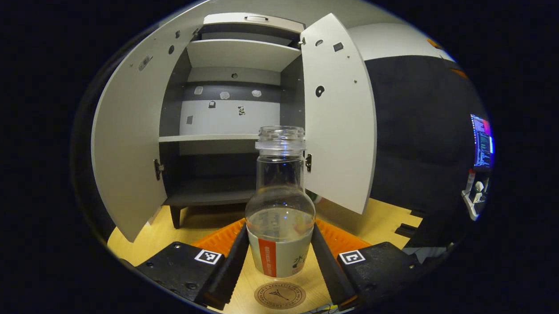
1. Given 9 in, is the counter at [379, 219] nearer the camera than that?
no
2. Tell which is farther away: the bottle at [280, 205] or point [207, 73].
point [207, 73]
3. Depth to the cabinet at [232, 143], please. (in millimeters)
578 mm
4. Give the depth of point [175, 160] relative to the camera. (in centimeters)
43.8 cm
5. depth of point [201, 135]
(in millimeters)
322 mm
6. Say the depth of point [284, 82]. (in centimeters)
61.0 cm
